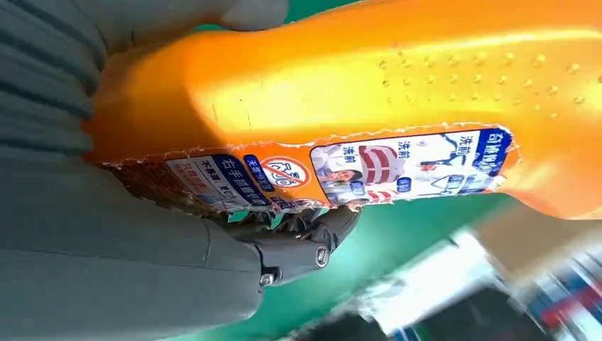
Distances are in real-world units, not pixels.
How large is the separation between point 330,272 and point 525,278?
393mm

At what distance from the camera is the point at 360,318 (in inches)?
31.83

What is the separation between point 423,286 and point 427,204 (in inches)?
12.46

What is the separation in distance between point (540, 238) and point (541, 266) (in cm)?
5.2

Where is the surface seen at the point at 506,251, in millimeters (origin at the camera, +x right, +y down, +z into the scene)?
(413, 158, 612)

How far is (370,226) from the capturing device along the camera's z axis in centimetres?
50.2

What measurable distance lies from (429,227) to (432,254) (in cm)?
12.1

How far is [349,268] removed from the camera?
0.59 meters

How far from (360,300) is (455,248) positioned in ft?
0.81

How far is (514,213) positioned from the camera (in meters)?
0.63

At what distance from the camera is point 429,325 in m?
1.71

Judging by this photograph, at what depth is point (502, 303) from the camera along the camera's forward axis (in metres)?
1.60

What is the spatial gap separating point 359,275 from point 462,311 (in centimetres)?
141.6

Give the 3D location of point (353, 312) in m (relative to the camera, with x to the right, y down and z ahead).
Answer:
(0.134, 0.355, 0.775)

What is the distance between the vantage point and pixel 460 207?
1.826ft

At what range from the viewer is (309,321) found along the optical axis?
719 mm

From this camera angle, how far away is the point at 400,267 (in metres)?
0.67

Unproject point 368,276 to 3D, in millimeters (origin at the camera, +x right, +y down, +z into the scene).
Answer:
(141, 218, 644)
